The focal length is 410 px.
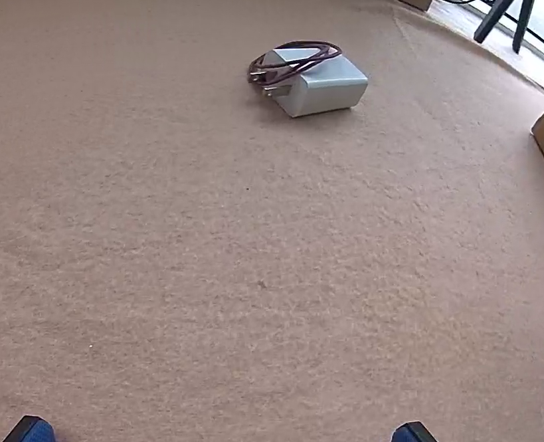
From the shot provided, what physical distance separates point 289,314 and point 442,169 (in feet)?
0.47

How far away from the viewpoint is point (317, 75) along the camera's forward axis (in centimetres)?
19.5

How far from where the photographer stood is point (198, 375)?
11.9 cm

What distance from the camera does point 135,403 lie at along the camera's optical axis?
10.8cm

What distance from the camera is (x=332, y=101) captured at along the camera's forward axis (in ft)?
0.69

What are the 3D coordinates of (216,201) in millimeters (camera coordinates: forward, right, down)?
(160, -22, -8)

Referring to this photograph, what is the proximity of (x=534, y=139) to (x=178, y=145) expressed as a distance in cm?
32.7

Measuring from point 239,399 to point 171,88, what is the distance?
0.15m

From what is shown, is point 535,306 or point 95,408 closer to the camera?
point 95,408

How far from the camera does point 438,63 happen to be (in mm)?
325

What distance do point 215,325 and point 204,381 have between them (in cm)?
2.0

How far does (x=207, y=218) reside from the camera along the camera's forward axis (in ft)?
0.51

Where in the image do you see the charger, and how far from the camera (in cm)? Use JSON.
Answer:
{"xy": [314, 82], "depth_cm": 19.1}

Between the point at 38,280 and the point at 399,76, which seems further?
the point at 399,76

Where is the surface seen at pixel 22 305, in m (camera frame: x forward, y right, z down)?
(0.113, -0.081, 0.025)

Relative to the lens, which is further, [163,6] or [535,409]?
[163,6]

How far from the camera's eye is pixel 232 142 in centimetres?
18.1

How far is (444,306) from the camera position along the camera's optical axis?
16.9 cm
